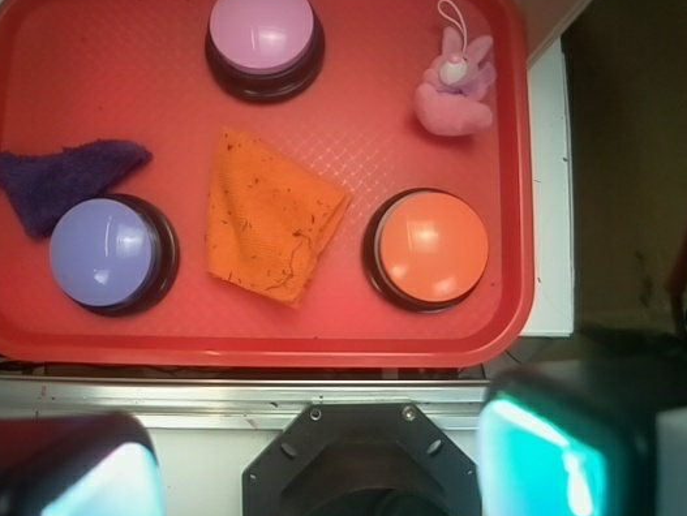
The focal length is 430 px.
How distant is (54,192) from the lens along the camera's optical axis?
0.284 m

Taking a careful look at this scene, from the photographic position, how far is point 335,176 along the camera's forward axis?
30.8cm

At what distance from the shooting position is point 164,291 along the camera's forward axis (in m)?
0.285

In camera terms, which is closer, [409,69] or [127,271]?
[127,271]

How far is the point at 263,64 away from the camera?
0.285 meters

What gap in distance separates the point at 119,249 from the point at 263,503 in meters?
0.186

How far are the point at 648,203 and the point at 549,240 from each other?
78mm

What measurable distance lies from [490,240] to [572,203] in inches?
2.80

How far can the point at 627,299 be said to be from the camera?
0.312 m

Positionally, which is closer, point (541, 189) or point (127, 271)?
point (127, 271)

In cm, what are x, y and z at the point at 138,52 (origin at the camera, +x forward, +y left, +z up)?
(30.9, 15.0, 15.2)

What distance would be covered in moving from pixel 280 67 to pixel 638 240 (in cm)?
28.4

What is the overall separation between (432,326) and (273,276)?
0.381 ft

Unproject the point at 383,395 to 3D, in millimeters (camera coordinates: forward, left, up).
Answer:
(288, -28, -93)

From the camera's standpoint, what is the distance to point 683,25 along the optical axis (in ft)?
0.914

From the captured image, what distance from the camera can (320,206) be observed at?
0.965ft

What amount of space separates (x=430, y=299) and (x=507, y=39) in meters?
0.198

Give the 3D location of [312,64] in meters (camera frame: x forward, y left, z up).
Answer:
(0.303, 0.022, 0.135)

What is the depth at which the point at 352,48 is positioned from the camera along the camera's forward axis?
321mm

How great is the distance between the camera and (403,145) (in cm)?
31.5
